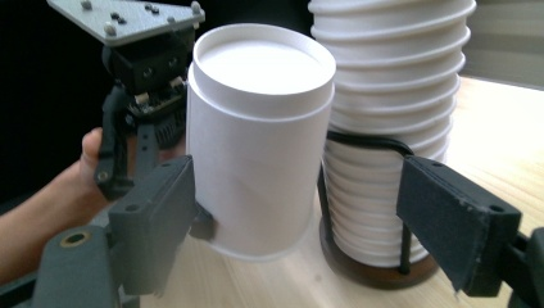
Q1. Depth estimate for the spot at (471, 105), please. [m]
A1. 0.429

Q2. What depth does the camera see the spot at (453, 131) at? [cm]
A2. 38.1

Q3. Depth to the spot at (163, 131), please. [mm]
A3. 184

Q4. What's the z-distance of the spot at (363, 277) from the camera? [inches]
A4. 8.6

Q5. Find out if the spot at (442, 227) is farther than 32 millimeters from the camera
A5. yes

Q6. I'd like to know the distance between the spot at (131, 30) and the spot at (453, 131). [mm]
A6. 400

